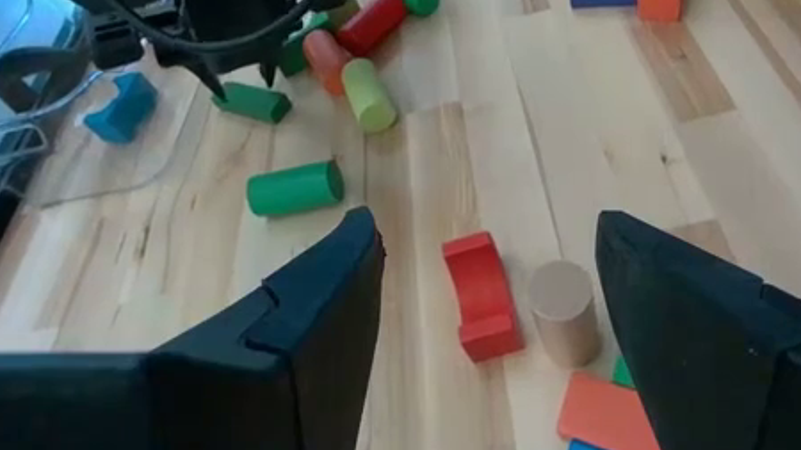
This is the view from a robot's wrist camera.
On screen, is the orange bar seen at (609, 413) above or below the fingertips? below
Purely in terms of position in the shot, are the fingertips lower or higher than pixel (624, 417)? higher
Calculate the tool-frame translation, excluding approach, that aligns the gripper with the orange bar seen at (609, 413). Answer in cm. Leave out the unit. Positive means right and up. (6.9, -15.3)
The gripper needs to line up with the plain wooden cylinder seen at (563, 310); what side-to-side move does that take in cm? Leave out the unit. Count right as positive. 4.6
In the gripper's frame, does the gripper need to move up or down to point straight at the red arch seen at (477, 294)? down
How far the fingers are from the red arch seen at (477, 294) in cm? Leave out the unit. 22.6
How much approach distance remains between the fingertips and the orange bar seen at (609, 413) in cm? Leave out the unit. 10.9
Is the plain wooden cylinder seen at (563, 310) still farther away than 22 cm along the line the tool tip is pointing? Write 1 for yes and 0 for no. 0
